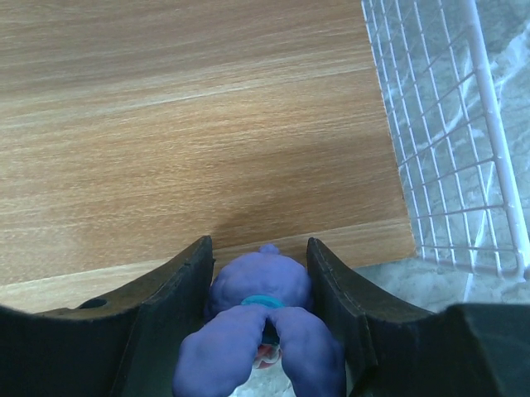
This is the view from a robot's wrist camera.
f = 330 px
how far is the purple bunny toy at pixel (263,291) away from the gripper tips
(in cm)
around 4.3 centimeters
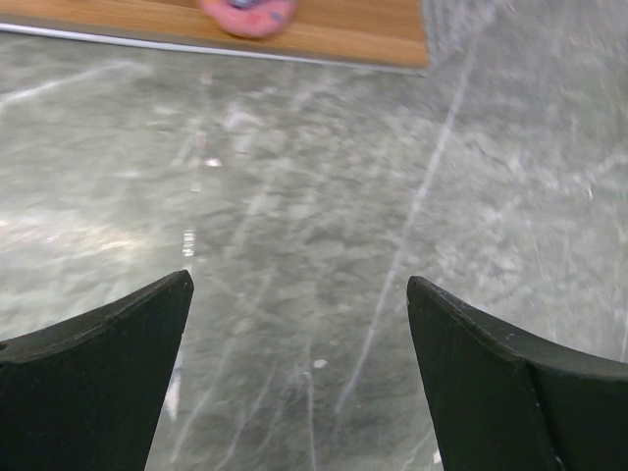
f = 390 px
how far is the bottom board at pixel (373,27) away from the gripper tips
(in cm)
around 22.0 centimeters
